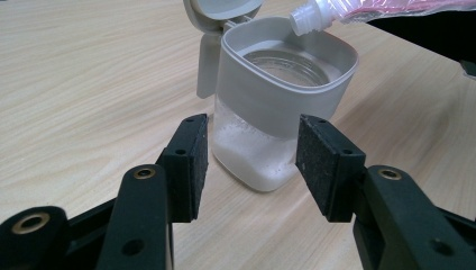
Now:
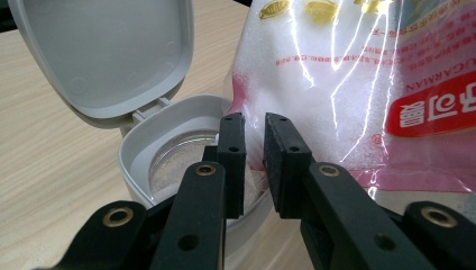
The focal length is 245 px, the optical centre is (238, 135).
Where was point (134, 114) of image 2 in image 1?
[226, 23]
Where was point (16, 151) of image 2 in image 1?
[89, 82]
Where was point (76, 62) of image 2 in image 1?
out of view
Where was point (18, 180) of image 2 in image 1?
[95, 103]
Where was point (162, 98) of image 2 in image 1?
[246, 16]
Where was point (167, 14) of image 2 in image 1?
out of view
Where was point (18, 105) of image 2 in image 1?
[86, 48]
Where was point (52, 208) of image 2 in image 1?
[126, 125]
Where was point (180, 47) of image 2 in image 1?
out of view
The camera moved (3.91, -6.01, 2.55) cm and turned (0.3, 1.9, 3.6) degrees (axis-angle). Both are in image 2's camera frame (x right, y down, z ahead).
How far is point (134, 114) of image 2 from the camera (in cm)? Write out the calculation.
In image 1: (226, 23)
Lens distortion: small
Corrected for the turn = (226, 23) rotated by (-0.3, -1.9, -3.6) degrees = (211, 25)
Disparity in y = 25 − 114 = -89 px
Pixels from centre = 25 − 135 = -110 px
Depth = (focal length × move down − pixels from centre × move ahead) ÷ disparity = (245 × (-6.01) − (-110) × 2.55) ÷ (-89) = (-1472.45 − (-280.5)) ÷ (-89) = -1191.95 ÷ (-89) = 13.4 cm
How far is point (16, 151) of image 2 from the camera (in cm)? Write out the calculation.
In image 1: (89, 82)
Lens distortion: small
Corrected for the turn = (89, 82) rotated by (-0.3, -1.9, -3.6) degrees = (75, 92)
Disparity in x = 75 − 16 = 59 px
Pixels from centre = 75 − 238 = -163 px
Depth = (focal length × move right − pixels from centre × move ahead) ÷ disparity = (245 × 3.91 − (-163) × 2.55) ÷ 59 = (957.95 − (-415.65)) ÷ 59 = 1373.6 ÷ 59 = 23.3 cm
